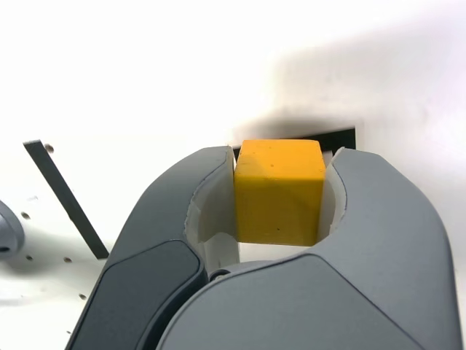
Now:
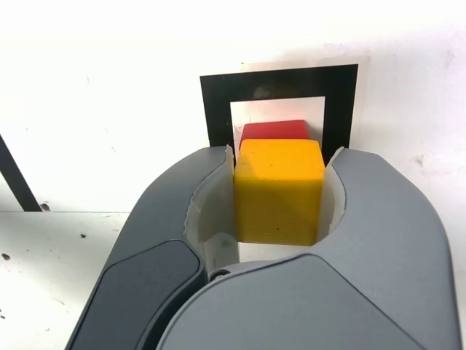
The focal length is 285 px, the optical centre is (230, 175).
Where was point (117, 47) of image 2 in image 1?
[168, 135]
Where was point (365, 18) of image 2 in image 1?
[355, 95]
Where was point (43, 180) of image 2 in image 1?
[112, 234]
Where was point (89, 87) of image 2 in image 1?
[147, 164]
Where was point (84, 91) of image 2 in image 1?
[143, 167]
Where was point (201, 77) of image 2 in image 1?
[233, 149]
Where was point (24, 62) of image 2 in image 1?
[97, 152]
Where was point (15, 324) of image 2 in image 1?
out of view
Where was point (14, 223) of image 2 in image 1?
[89, 269]
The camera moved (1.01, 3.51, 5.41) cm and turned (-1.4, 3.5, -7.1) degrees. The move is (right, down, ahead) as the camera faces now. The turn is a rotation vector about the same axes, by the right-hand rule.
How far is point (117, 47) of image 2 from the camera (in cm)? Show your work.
Same point in image 1: (168, 135)
Lens distortion: small
Corrected for the turn = (168, 135) rotated by (1.4, -3.5, 7.1) degrees = (155, 119)
Shift in y = 119 - 47 = 72 px
Pixels from centre = 119 - 175 = -56 px
Depth = (focal length * move down - pixels from centre * move ahead) / shift = (285 * 3.51 - (-56) * 5.41) / 72 = (1000.35 - (-302.96)) / 72 = 1303.31 / 72 = 18.1 cm
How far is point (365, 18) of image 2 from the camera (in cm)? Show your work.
Same point in image 1: (355, 95)
Lens distortion: small
Corrected for the turn = (355, 95) rotated by (1.4, -3.5, 7.1) degrees = (345, 104)
Shift in y = 104 - 18 = 86 px
Pixels from centre = 104 - 175 = -71 px
Depth = (focal length * move down - pixels from centre * move ahead) / shift = (285 * 3.51 - (-71) * 5.41) / 86 = (1000.35 - (-384.11)) / 86 = 1384.46 / 86 = 16.1 cm
